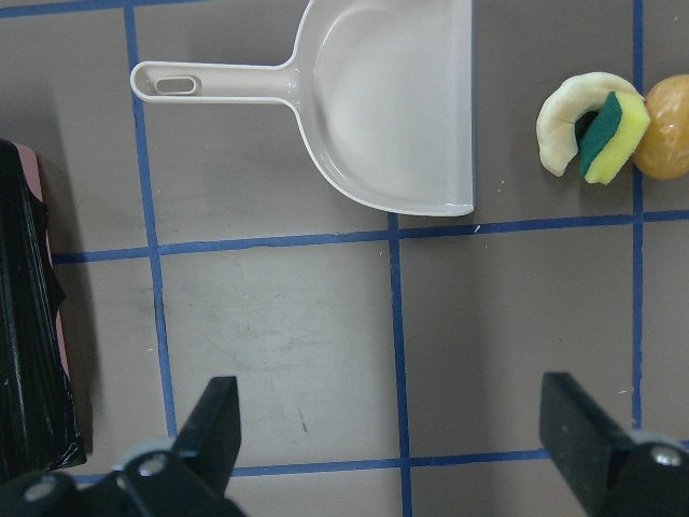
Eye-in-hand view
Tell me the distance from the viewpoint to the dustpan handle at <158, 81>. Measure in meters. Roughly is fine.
It's roughly 0.40 meters from the lens.
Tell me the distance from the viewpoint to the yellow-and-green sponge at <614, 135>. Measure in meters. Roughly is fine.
It's roughly 0.42 meters from the lens.
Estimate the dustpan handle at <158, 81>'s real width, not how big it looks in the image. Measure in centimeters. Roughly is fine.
Somewhere near 3 centimeters.
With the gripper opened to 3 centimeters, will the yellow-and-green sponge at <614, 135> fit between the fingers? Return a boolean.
False
